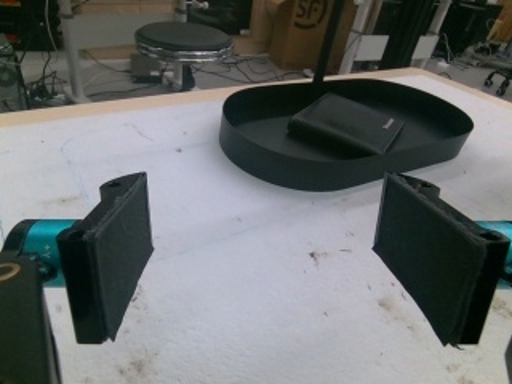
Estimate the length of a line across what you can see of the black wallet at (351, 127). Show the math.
Real size ≈ 9.8 cm
Edge pixels: (301, 111), (392, 141)
Size in the image = √((392 − 301)² + (141 − 111)²) = 96 px
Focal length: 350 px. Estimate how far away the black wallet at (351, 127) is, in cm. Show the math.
Distance = focal length × real size / size in the image = 350 × 9.8 / 96 = 35.7 cm
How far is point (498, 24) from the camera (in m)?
3.450
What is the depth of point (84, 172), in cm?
27.5
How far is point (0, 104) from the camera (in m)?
1.363
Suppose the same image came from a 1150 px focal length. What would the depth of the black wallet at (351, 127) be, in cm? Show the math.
Distance = focal length × real size / size in the image = 1150 × 9.8 / 96 = 117.4 cm
